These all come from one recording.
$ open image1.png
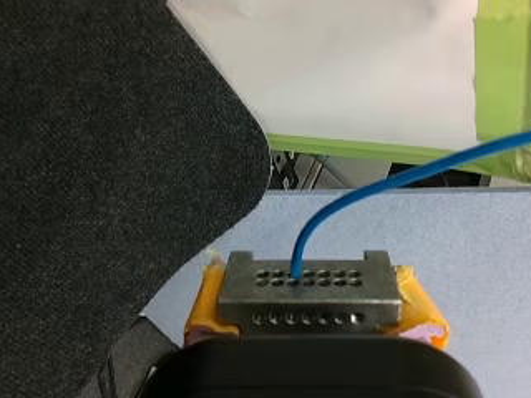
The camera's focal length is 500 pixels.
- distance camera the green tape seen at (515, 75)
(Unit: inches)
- approx. 12.4 inches
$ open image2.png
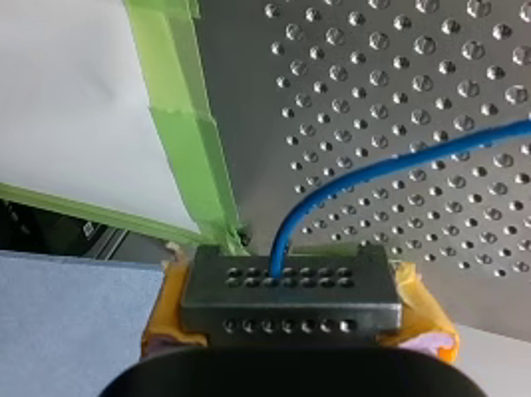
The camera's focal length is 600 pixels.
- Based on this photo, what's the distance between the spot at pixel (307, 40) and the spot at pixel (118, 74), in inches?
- approx. 5.0 inches
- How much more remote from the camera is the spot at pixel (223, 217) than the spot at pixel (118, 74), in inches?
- approx. 2.6 inches
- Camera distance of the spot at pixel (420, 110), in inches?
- approx. 11.2 inches
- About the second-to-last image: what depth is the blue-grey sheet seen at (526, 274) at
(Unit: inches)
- approx. 17.7 inches
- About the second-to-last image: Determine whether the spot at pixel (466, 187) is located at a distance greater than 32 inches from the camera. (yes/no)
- no
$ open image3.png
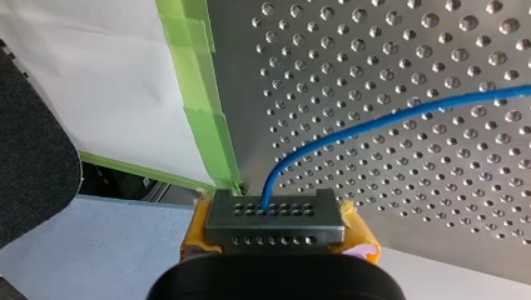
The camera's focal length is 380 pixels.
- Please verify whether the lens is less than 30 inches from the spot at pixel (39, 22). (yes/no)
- yes
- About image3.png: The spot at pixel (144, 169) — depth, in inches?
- approx. 19.5 inches
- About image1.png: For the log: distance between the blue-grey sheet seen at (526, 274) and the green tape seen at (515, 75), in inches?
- approx. 8.5 inches
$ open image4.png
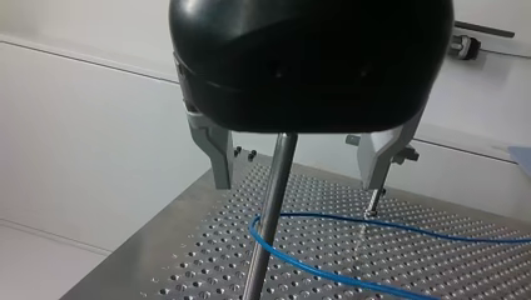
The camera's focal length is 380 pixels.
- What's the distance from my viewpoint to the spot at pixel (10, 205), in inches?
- approx. 56.3 inches
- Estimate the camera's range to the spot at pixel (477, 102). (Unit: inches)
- approx. 50.6 inches
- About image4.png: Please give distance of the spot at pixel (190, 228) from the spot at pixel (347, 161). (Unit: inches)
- approx. 32.2 inches
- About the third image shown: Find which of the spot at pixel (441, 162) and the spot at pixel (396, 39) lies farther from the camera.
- the spot at pixel (441, 162)
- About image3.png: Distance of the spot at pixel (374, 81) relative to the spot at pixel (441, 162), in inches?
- approx. 3.4 inches
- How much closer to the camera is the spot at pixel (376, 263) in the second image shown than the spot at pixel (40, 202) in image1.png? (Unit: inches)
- 10.9 inches
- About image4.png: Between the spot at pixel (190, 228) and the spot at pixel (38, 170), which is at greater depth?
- the spot at pixel (38, 170)
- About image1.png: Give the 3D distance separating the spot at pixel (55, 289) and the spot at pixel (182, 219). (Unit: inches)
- approx. 4.8 inches
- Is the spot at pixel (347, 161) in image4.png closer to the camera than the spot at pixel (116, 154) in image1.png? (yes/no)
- no
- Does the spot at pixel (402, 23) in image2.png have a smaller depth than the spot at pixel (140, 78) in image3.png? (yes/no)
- yes
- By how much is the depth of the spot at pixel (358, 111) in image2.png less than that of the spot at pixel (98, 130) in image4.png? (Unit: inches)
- 38.5 inches
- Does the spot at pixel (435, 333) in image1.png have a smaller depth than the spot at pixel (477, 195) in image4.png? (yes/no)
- yes
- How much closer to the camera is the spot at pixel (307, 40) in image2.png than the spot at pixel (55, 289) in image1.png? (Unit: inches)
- 5.5 inches
